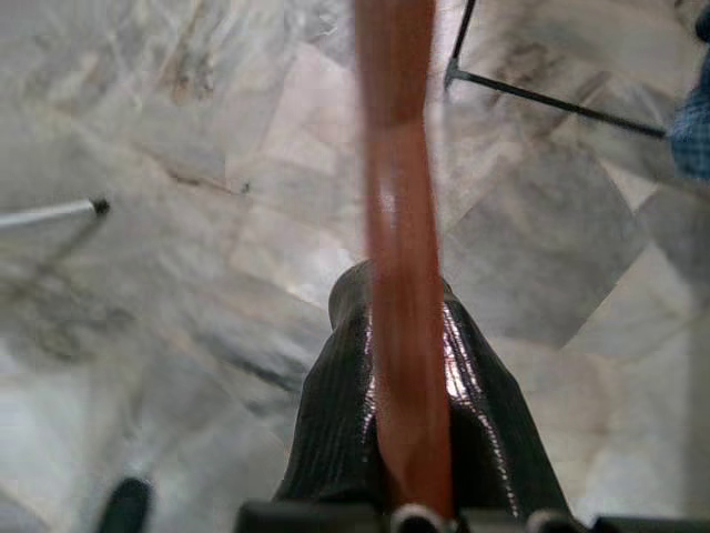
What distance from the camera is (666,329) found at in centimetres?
83.5

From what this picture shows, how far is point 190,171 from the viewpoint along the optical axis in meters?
0.945

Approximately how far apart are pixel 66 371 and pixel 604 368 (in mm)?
929

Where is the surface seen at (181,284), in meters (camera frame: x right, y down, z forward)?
(-0.317, 0.041, 0.829)

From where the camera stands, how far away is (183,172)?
3.094 feet

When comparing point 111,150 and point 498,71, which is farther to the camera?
point 498,71

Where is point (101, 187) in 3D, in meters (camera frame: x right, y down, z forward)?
(-0.518, -0.155, 0.924)

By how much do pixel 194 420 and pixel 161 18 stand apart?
40.76 inches

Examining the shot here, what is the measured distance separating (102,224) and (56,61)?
514 millimetres

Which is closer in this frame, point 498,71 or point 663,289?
point 663,289

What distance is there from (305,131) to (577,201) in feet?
1.960

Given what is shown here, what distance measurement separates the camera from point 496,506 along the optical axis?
0.062 meters

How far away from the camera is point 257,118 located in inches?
40.07

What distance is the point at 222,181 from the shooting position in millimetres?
934

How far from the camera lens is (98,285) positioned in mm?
831

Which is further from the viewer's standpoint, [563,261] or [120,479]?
[563,261]

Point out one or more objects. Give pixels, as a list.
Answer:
- red bar (399, 279)

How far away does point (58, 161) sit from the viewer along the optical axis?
0.951 meters
